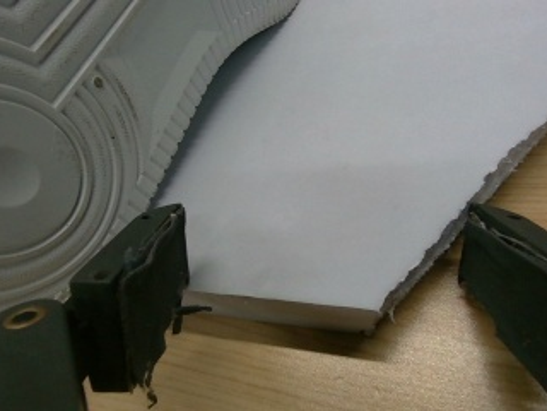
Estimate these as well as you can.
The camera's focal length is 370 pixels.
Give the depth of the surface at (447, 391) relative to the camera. About 9.0 centimeters.
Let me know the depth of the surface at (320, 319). About 10.3 centimeters.
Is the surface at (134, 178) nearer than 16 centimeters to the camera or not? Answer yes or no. Yes.
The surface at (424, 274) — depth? About 10.9 centimeters.
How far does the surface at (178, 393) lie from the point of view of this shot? About 11.1 centimeters.
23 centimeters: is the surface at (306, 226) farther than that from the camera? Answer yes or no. No.
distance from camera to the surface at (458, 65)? About 12.9 centimeters.
